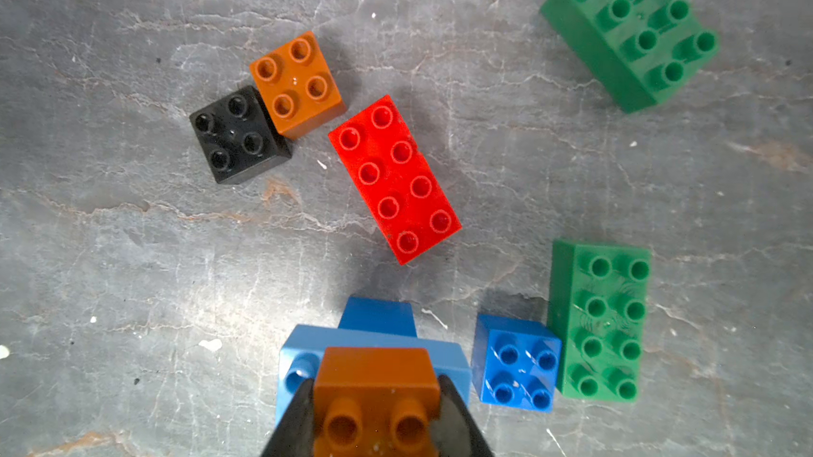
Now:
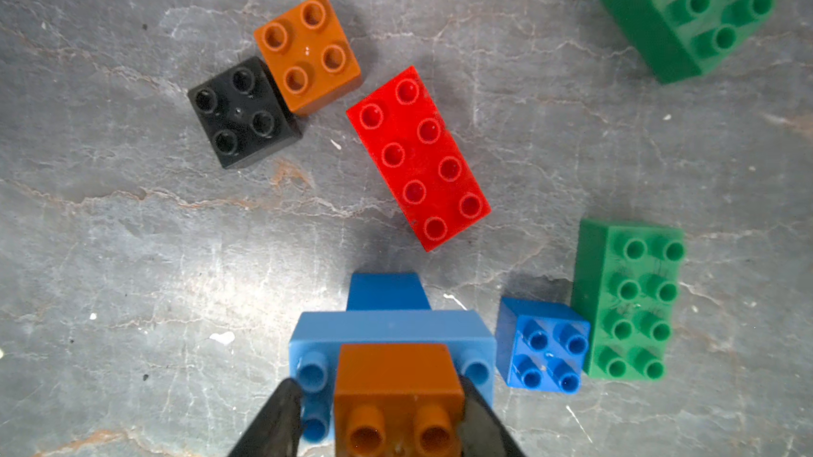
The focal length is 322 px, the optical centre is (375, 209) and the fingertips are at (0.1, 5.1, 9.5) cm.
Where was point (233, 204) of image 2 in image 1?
[227, 217]
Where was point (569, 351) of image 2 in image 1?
[539, 366]
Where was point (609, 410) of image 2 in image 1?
[591, 436]
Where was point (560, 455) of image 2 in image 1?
out of view
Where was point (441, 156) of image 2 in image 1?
[413, 175]
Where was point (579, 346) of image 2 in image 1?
[549, 362]
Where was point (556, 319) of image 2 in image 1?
[527, 335]
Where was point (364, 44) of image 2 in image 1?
[348, 76]
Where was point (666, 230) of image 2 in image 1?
[633, 250]
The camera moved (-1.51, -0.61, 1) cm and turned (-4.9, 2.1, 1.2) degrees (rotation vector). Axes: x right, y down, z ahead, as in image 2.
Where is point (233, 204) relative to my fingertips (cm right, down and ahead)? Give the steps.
Match in image 1: (227, 217)
Lens distortion: small
With the camera's turn undone = (227, 217) rotated by (4.9, -2.1, -1.2) degrees = (212, 193)
Parallax in x = 212 - 233 = -21 px
Pixels from centre = 212 - 375 = -163 px
Depth = (focal length * move right - pixels from centre * move ahead) / parallax = (322 * (-1.51) - (-163) * 1) / (-21) = (-486.22 - (-163)) / (-21) = -323.22 / (-21) = 15.4 cm
Right of the camera = (x - centre x) * depth / focal length = (233 - 375) * 15.4 / 322 = -6.8 cm
Down from the camera = (y - centre y) * depth / focal length = (204 - 209) * 15.4 / 322 = -0.2 cm
Offset = (right, down, depth) - fingertips = (-6.8, -0.2, 15.4) - (0.1, 5.1, 9.5) = (-6.9, -5.3, 5.9) cm
If I closed now, would that point be between the fingertips? no
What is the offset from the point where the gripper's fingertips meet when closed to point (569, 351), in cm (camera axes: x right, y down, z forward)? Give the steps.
Match in image 1: (539, 366)
Lens distortion: small
With the camera's turn undone = (539, 366) rotated by (4.9, -2.1, -1.2) degrees = (522, 328)
Parallax in x = 522 - 569 = -47 px
Pixels from centre = 522 - 375 = 147 px
Depth = (focal length * move right - pixels from centre * move ahead) / parallax = (322 * (-1.51) - 147 * 1) / (-47) = (-486.22 - 147) / (-47) = -633.22 / (-47) = 13.5 cm
Right of the camera ≈ 8.2 cm
Down from the camera ≈ 5.6 cm
Offset = (right, down, depth) - fingertips = (8.2, 5.6, 13.5) - (0.1, 5.1, 9.5) = (8.1, 0.5, 4.0) cm
If I closed now, would that point be between the fingertips? no
